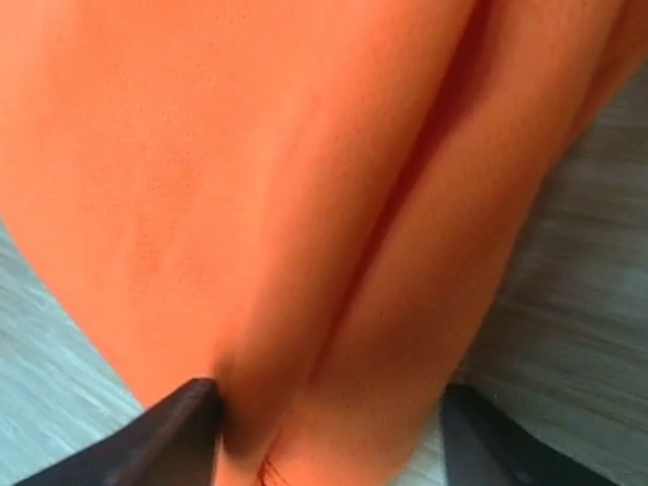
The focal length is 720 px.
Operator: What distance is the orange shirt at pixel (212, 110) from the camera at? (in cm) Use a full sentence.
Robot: Along the camera's viewing axis, the orange shirt at pixel (212, 110) is 14.8 centimetres out.
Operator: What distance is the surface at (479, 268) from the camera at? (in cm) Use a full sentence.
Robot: Along the camera's viewing axis, the surface at (479, 268) is 11.9 centimetres out.
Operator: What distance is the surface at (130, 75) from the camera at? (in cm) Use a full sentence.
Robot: Along the camera's viewing axis, the surface at (130, 75) is 16.0 centimetres out.
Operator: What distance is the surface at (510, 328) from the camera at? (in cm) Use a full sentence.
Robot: Along the camera's viewing axis, the surface at (510, 328) is 14.1 centimetres out.
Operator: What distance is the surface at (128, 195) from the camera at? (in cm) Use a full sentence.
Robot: Along the camera's viewing axis, the surface at (128, 195) is 16.8 centimetres out.
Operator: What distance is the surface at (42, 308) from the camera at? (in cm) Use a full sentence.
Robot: Along the camera's viewing axis, the surface at (42, 308) is 30.2 centimetres out.
